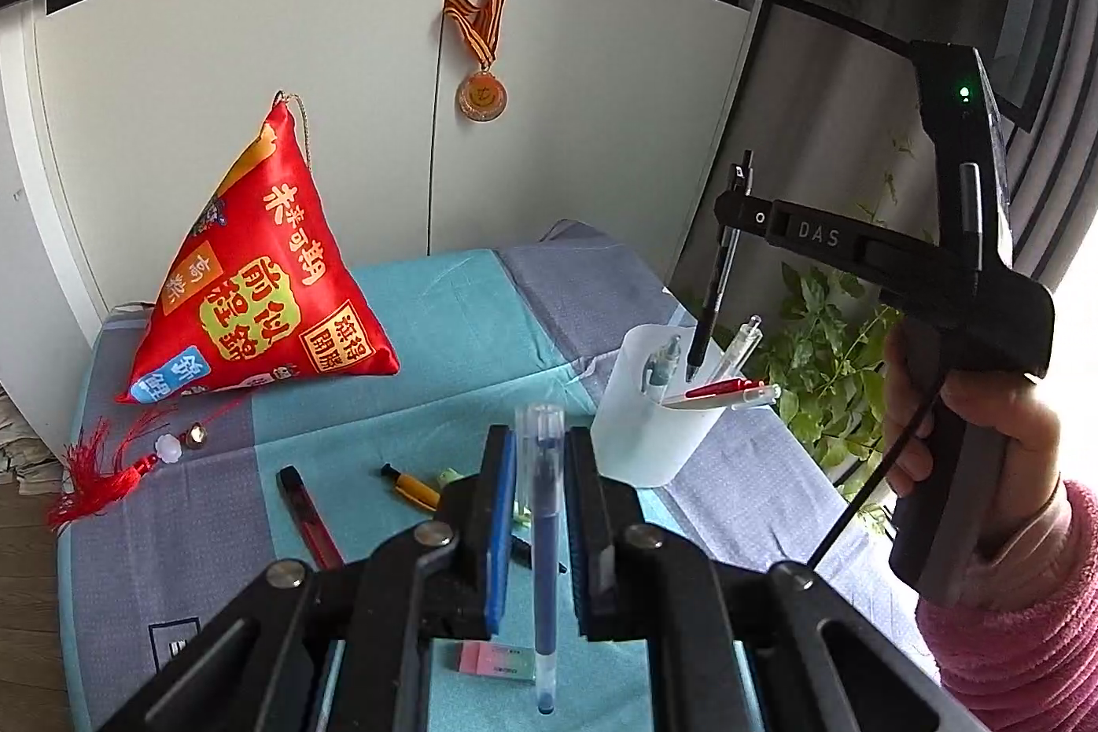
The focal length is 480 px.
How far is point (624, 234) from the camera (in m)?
0.88
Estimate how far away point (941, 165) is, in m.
0.12
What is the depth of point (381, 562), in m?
0.07
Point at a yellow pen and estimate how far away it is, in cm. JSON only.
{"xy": [410, 487], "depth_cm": 28.0}
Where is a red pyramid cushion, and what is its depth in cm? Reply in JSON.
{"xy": [260, 287], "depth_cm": 25.5}
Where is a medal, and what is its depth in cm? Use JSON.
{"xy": [482, 94], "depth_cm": 56.0}
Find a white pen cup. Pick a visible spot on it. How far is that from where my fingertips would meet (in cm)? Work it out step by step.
Where the fingertips would meet: pixel (544, 445), depth ~ 13.1 cm
White pen cup: pixel (650, 417), depth ~ 26.2 cm
Forward = object depth - fingertip depth = 26.2 - 13.1 = 13.1 cm
Right of the fingertips ~ 5.9 cm
Down from the fingertips ~ 2.0 cm
Total distance = sqrt(forward**2 + right**2 + down**2) = sqrt(13.1**2 + 5.9**2 + 2.0**2) = 14.5 cm
